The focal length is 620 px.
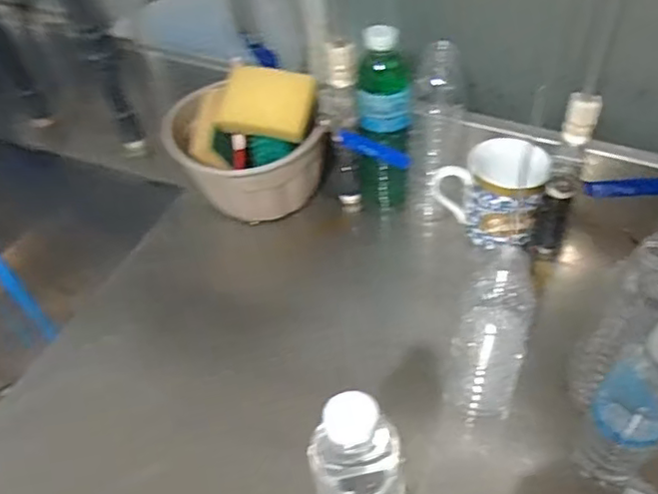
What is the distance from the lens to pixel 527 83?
0.837m

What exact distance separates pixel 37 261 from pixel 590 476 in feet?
3.283

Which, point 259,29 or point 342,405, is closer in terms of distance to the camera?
point 342,405

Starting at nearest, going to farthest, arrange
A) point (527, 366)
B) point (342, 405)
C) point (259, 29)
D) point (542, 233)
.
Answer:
1. point (342, 405)
2. point (527, 366)
3. point (542, 233)
4. point (259, 29)

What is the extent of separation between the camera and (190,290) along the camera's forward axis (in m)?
0.749

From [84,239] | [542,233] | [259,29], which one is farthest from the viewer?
[84,239]

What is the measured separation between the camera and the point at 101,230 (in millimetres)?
1205

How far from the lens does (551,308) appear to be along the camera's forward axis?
25.35 inches

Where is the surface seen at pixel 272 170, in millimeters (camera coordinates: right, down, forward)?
(-59, -83, 717)

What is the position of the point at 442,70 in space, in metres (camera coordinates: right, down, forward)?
(0.123, -0.185, 0.664)

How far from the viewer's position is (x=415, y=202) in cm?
75.6

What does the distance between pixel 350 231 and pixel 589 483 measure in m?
0.434

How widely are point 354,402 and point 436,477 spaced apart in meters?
0.212

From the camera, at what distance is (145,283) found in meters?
0.738

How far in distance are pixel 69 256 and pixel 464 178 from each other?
2.629 feet

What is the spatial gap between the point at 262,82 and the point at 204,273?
0.761 feet

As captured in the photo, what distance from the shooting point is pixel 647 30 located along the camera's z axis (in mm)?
782

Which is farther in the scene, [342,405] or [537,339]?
[537,339]

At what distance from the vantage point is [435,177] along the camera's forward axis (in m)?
0.698

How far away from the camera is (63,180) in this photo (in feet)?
3.768

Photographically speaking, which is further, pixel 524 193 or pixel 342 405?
pixel 524 193

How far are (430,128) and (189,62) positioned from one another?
341mm

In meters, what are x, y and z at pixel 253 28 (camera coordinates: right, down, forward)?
(-0.099, -0.302, 0.925)
